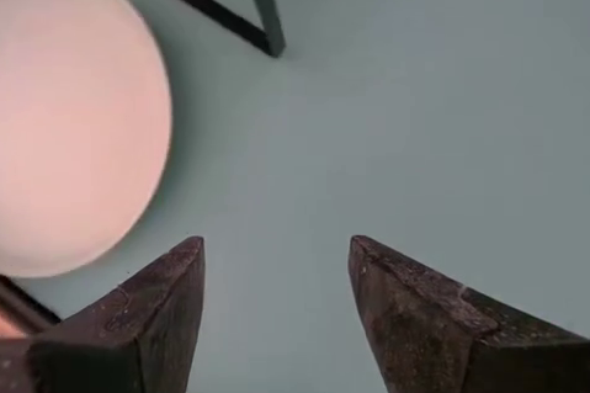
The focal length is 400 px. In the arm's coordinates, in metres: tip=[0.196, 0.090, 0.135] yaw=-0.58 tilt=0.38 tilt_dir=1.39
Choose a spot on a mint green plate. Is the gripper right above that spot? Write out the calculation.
Mint green plate: at (32, 113)
Where the gripper would land: (303, 214)
Gap right in the image ≈ -0.182 m
Gap up in the image ≈ 0.067 m
Image right, in the arm's axes = (cos(yaw), sin(yaw)) = (cos(-0.58), sin(-0.58)) = (0.836, -0.548)
Image up, in the arm's axes = (-sin(yaw), cos(yaw)) = (0.548, 0.836)
Move = gap right × image right + gap up × image up = -0.182 × (0.836, -0.548) + 0.067 × (0.548, 0.836) = (-0.115, 0.156) m
New position = tip + move = (0.196, 0.090) + (-0.115, 0.156) = (0.081, 0.246) m
Distance to move = √((-0.115)² + 0.156²) = 0.194 m
Lined up (within 0.02 m)? 0.194 ≥ 0.02, so no
